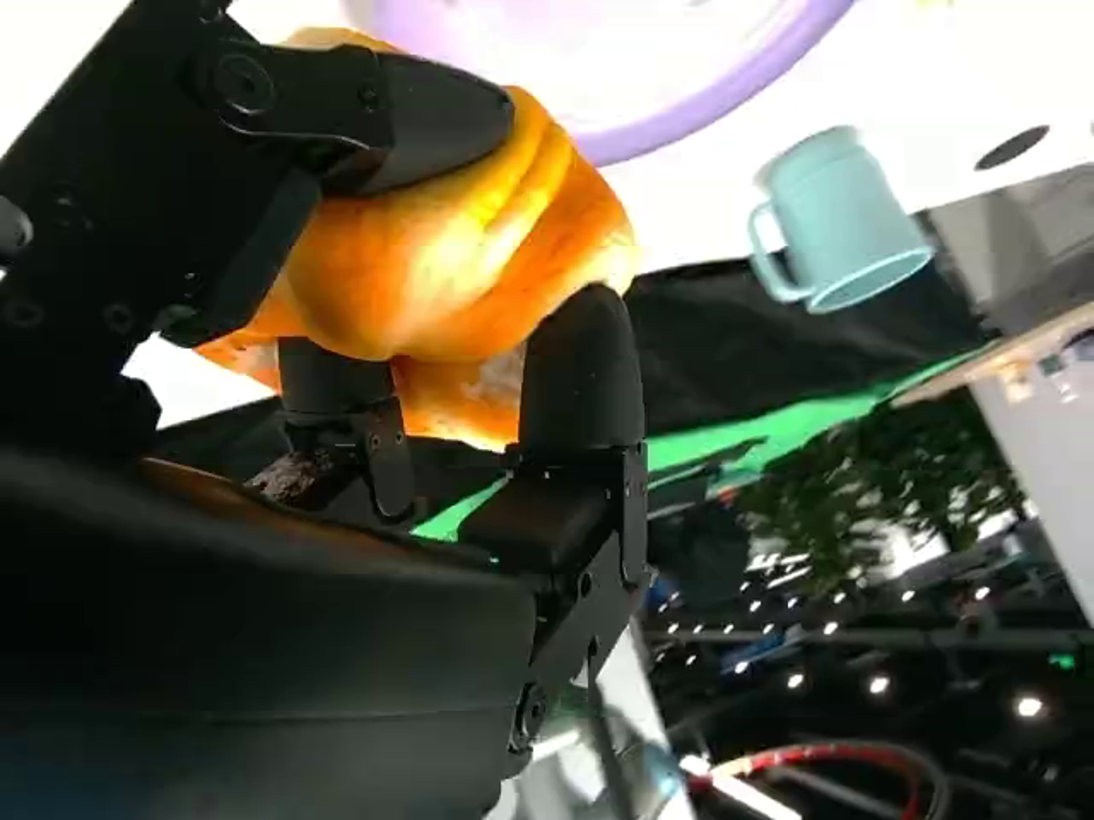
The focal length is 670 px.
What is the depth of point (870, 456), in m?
3.687
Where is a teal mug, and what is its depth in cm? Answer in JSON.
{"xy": [852, 240], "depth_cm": 40.6}
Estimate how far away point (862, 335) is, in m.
0.913
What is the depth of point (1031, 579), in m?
4.655
